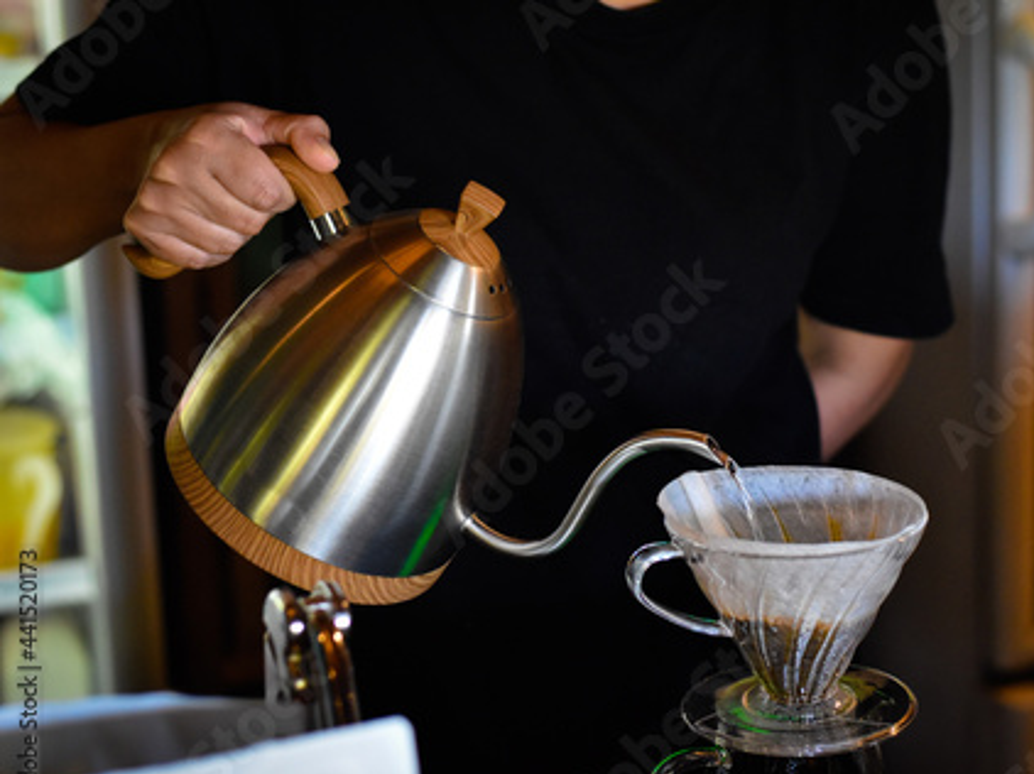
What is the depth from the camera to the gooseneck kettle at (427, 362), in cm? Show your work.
Edge pixels: (165, 456), (734, 460)
Real size parallel to the image plane: about 30.0 cm
Size in pixels = sqrt((734 - 165)^2 + (460 - 456)^2) = 569 px
Focal length: about 1460 px
Distance from the camera = focal length * real size / size in pixels = 1460 * 30.0 / 569 = 77.0 cm
